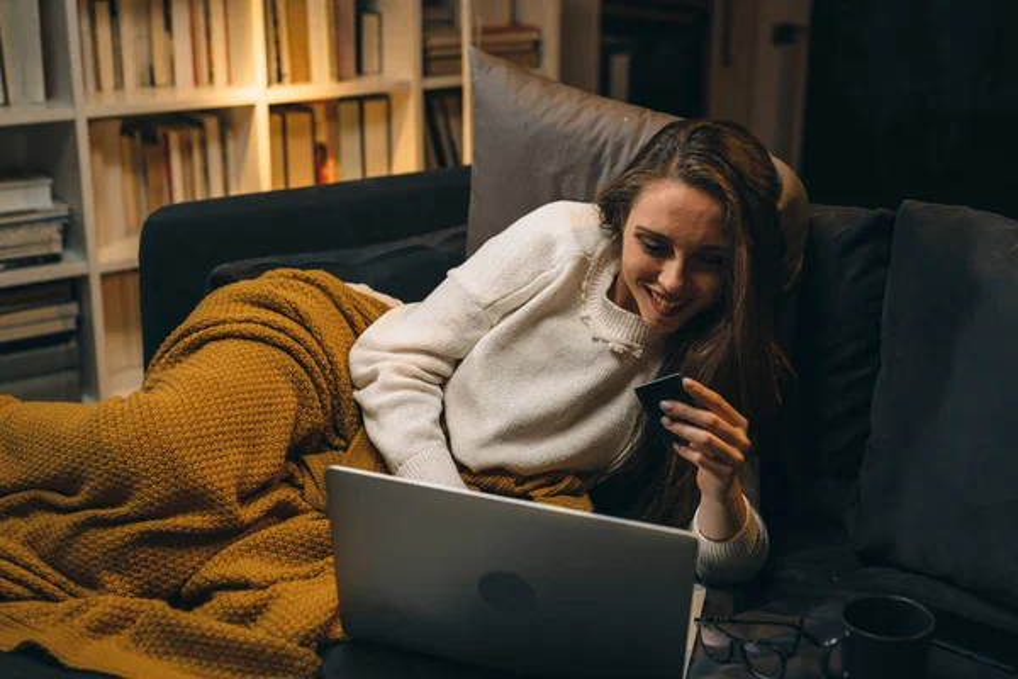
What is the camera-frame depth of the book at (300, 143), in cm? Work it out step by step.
Opposite edges: (298, 109), (301, 187)
Actual size across the view ≈ 19.2 cm
Size in the image = sqrt((301 - 298)^2 + (187 - 109)^2) = 78 px
Focal length ≈ 1240 px
Distance = focal length * actual size / size in the image = 1240 * 19.2 / 78 = 305.2 cm
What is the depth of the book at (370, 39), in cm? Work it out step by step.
Opposite edges: (370, 12), (370, 75)
Actual size across the view ≈ 16.0 cm
Size in the image = 75 - 12 = 63 px
Distance = focal length * actual size / size in the image = 1240 * 16.0 / 63 = 314.9 cm
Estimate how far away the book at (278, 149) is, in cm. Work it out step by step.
Opposite edges: (277, 110), (280, 189)
Actual size across the view ≈ 19.3 cm
Size in the image = sqrt((280 - 277)^2 + (189 - 110)^2) = 79 px
Distance = focal length * actual size / size in the image = 1240 * 19.3 / 79 = 302.9 cm
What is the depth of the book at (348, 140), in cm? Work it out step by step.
Opposite edges: (348, 100), (350, 179)
Actual size across the view ≈ 20.1 cm
Size in the image = sqrt((350 - 348)^2 + (179 - 100)^2) = 79 px
Distance = focal length * actual size / size in the image = 1240 * 20.1 / 79 = 315.5 cm
